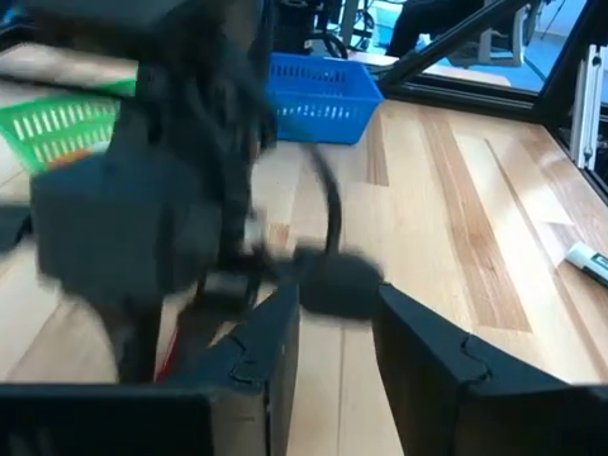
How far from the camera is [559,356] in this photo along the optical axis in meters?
0.27

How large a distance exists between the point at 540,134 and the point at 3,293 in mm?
596

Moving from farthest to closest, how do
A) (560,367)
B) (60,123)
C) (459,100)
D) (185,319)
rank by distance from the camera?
(459,100) > (60,123) > (560,367) > (185,319)

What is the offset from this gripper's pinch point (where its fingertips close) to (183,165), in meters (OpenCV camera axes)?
(-0.050, -0.041, 0.028)

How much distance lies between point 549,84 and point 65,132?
0.57m

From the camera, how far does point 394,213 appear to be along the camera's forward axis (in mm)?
362

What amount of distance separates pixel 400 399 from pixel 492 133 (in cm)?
51.1

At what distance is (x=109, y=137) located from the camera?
36.9 centimetres

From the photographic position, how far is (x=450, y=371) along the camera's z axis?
2.48 inches

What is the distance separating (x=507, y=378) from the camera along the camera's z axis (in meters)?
0.06

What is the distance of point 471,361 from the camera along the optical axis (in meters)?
0.07

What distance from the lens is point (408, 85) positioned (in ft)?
1.82

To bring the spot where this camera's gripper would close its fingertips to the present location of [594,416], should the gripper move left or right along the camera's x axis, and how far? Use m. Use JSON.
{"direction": "right", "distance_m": 0.017}

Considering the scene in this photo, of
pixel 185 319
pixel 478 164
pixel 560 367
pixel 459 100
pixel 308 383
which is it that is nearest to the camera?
pixel 185 319

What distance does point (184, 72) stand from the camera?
0.458 feet

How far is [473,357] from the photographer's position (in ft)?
0.22

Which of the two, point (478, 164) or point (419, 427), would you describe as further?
point (478, 164)

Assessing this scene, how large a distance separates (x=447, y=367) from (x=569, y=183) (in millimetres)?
473

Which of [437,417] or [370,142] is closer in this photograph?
[437,417]

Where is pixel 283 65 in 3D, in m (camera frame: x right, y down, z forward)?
(-0.025, -0.193, 0.487)

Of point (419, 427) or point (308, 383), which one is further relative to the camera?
point (308, 383)

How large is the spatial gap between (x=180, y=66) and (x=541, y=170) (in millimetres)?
449

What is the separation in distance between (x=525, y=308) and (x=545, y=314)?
1.4 centimetres

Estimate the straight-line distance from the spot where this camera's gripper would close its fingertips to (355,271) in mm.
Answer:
57

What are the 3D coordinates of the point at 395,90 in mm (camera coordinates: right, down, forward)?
(123, -184, 552)

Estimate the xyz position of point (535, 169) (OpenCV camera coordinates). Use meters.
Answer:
(0.261, -0.066, 0.463)

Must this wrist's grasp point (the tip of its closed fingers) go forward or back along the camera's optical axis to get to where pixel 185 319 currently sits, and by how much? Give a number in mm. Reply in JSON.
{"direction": "forward", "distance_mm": 60}
